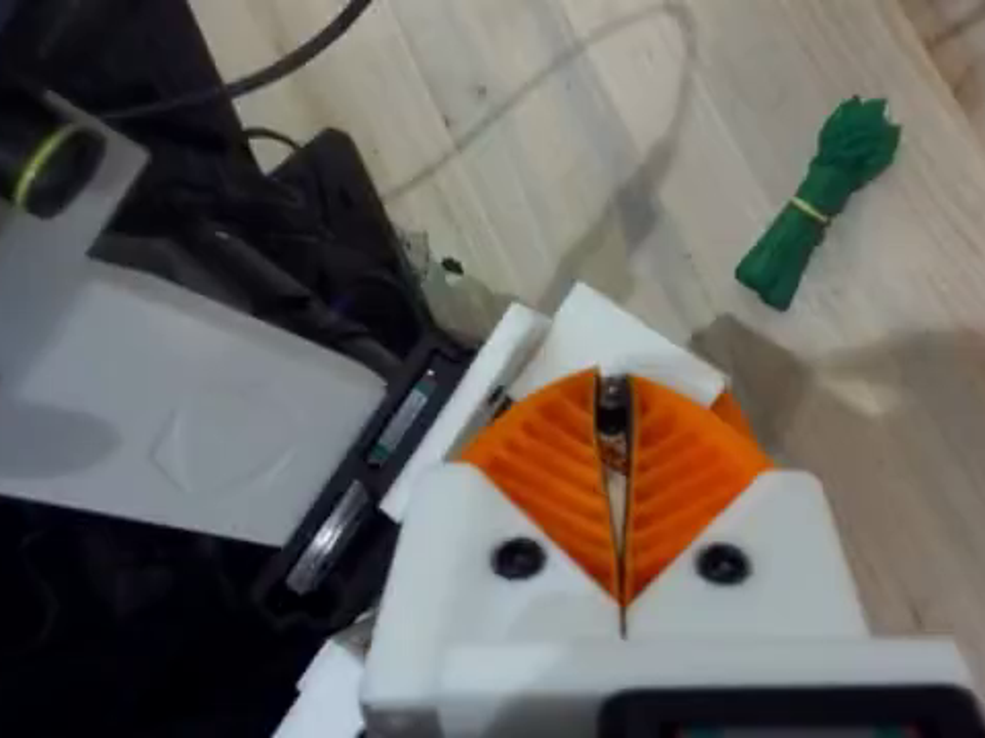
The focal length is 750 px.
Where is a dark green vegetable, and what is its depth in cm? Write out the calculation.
Pixel: (819, 199)
Edge pixels: (753, 290), (886, 102)
Span in the image = sqrt((886 - 753)**2 + (290 - 102)**2) = 230 px
Actual span ~ 9.7 cm
Distance from the camera = focal length * actual span / span in the image = 750 * 9.7 / 230 = 31.6 cm
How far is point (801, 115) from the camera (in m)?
0.36
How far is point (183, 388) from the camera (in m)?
0.17
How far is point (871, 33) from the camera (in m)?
0.35
